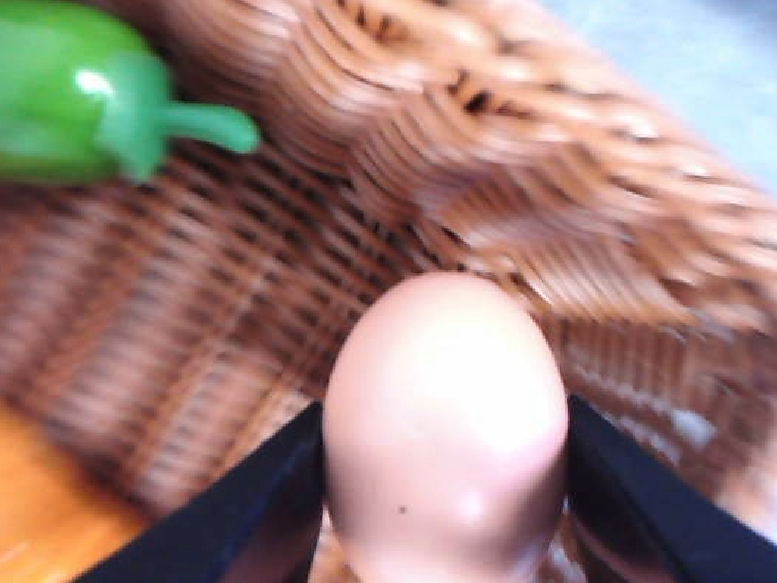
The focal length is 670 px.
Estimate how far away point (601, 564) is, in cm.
8.6
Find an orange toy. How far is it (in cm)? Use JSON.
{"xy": [18, 529], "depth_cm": 11.5}
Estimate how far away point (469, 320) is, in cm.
9.8
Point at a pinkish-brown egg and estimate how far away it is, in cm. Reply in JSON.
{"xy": [444, 435], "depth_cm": 8.8}
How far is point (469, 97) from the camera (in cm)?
10.3
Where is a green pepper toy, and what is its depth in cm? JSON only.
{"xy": [69, 110], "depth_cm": 10.4}
